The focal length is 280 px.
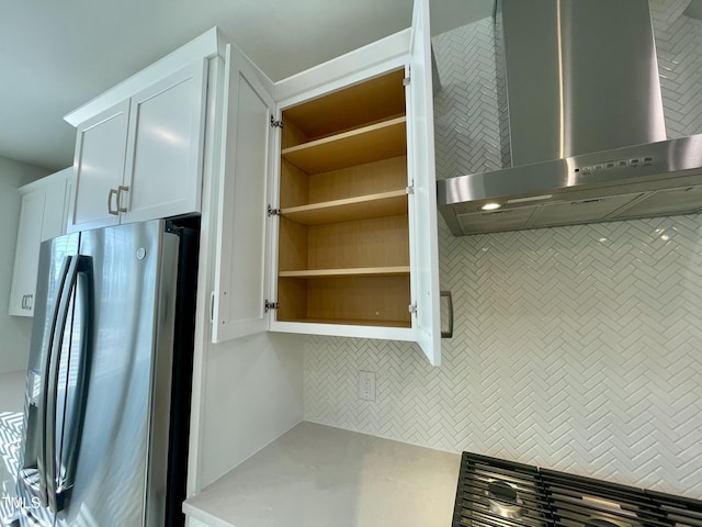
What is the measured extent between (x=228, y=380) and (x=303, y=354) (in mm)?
527

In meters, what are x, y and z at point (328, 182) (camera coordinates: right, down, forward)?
(-0.12, -0.44, 1.53)

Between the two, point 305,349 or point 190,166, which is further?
point 305,349

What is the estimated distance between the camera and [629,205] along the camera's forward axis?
845mm

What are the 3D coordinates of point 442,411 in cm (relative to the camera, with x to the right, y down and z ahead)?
(39, 63, 120)

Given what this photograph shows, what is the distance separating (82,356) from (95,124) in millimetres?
1154

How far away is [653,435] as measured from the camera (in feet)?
3.03

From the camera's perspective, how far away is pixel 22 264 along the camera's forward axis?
2281 mm

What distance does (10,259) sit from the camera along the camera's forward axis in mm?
2346

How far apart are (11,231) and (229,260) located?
9.27 feet

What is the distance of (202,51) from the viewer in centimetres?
108

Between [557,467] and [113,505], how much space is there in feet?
4.98

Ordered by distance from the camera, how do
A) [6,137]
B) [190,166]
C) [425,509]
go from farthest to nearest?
[6,137] → [190,166] → [425,509]

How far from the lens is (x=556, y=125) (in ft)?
2.91

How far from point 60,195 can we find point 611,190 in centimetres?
322

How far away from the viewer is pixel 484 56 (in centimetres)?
124

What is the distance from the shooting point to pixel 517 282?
1123mm

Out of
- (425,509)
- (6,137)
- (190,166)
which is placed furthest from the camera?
(6,137)

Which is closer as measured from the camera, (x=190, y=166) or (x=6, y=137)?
(x=190, y=166)

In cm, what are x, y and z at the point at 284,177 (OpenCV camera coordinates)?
(-32, -41, 134)

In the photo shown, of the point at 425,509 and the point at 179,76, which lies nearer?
the point at 425,509

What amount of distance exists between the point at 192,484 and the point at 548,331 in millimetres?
1375

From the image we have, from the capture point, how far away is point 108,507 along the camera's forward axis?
2.97ft
